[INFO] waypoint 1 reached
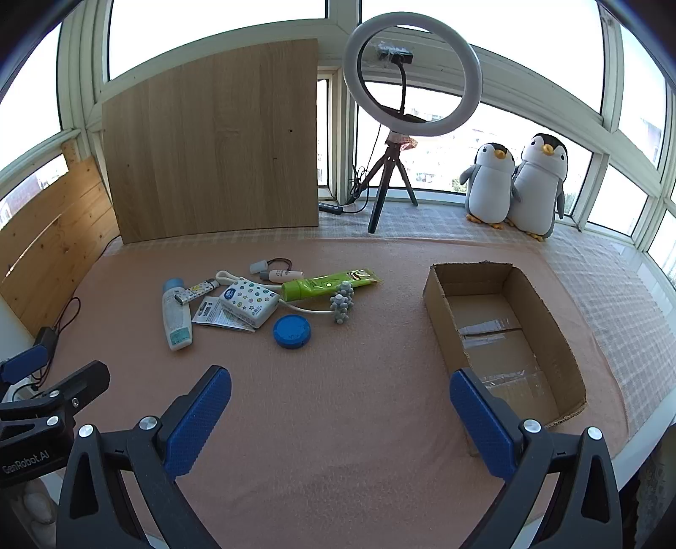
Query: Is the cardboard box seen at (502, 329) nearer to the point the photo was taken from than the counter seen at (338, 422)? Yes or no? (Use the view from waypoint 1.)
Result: No.
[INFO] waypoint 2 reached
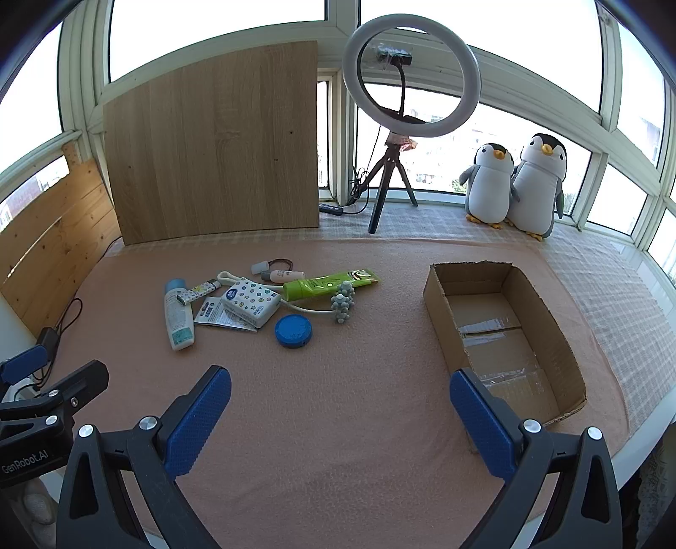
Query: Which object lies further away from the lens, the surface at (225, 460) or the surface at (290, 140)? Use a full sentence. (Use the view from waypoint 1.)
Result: Of the surface at (225, 460) and the surface at (290, 140), the more remote from the camera is the surface at (290, 140).
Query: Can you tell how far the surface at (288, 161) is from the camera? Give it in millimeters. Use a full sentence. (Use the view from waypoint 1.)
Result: The surface at (288, 161) sits 460 mm from the camera.
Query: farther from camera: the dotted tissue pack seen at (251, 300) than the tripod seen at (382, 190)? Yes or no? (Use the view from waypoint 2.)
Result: No.
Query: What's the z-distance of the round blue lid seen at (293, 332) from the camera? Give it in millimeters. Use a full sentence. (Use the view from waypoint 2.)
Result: The distance from the camera to the round blue lid seen at (293, 332) is 337 mm.
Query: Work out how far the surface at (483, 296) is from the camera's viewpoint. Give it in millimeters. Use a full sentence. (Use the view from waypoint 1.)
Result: As far as I can tell, the surface at (483, 296) is 393 mm from the camera.
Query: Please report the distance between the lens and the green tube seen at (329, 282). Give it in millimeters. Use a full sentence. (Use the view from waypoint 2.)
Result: The green tube seen at (329, 282) lies at roughly 394 mm from the camera.
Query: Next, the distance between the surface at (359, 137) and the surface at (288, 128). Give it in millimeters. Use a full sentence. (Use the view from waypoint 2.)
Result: Going straight from the surface at (359, 137) to the surface at (288, 128) covers 192 mm.
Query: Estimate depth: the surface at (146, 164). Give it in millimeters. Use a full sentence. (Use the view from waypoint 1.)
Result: As far as I can tell, the surface at (146, 164) is 424 mm from the camera.
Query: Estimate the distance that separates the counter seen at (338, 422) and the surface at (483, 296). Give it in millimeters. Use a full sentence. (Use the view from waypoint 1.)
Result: The direct distance between the counter seen at (338, 422) and the surface at (483, 296) works out to 309 mm.
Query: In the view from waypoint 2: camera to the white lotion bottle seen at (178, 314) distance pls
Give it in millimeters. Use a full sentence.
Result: Relative to the camera, the white lotion bottle seen at (178, 314) sits at a depth of 340 mm.
